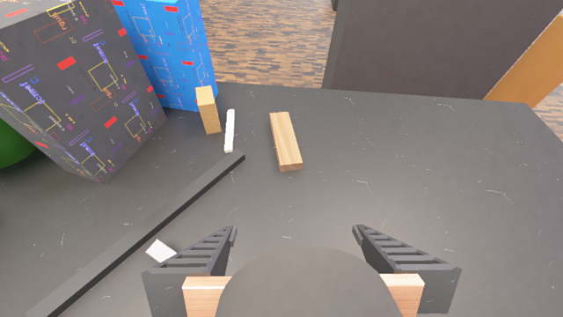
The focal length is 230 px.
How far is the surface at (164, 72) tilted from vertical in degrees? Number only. 0
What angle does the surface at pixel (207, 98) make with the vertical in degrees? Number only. 90
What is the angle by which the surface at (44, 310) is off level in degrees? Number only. 1
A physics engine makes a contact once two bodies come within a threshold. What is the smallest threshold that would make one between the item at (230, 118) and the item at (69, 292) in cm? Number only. 0.7
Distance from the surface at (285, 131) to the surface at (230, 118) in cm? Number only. 10.5
